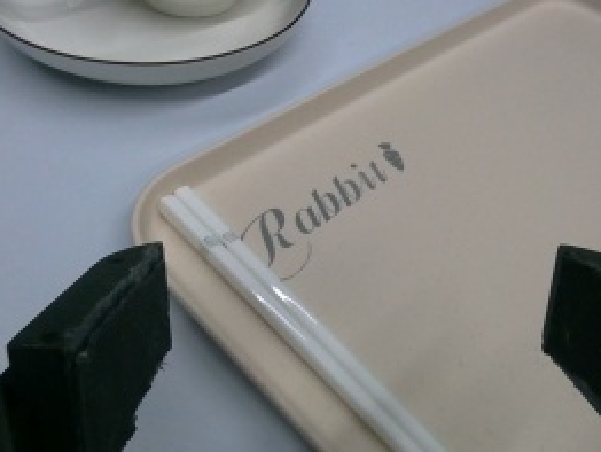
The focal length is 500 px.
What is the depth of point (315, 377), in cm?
16.8
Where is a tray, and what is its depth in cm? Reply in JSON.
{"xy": [570, 125], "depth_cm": 27.6}
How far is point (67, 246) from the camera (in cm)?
19.4
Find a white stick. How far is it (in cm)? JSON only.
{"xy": [186, 212], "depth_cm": 20.6}
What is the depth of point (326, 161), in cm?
23.6
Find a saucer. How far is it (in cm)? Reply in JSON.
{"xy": [72, 17], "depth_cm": 28.5}
